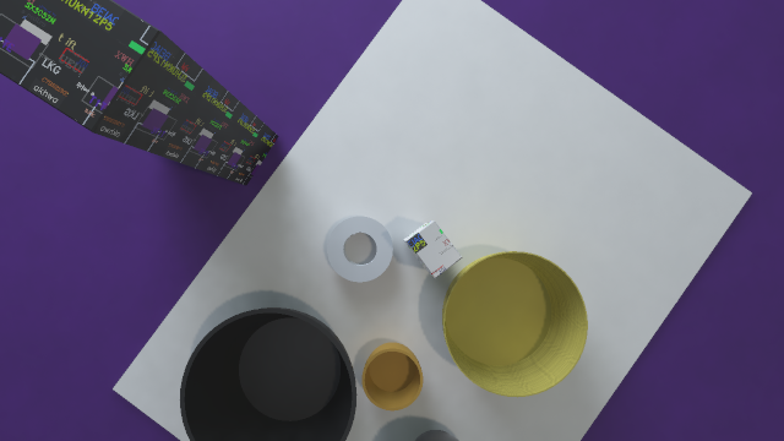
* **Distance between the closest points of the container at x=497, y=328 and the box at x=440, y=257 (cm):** 1.5 cm
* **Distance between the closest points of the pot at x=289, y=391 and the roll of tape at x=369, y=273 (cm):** 4.4 cm
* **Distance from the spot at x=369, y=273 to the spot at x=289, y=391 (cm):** 14.0 cm
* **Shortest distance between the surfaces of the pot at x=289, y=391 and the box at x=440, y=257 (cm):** 9.3 cm
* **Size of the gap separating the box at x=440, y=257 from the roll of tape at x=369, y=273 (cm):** 1.1 cm
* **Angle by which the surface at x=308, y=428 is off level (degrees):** 71 deg
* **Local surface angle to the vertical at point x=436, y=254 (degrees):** 90 deg
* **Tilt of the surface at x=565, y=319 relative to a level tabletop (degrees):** 81 deg
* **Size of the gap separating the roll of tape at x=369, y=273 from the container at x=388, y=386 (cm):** 6.3 cm
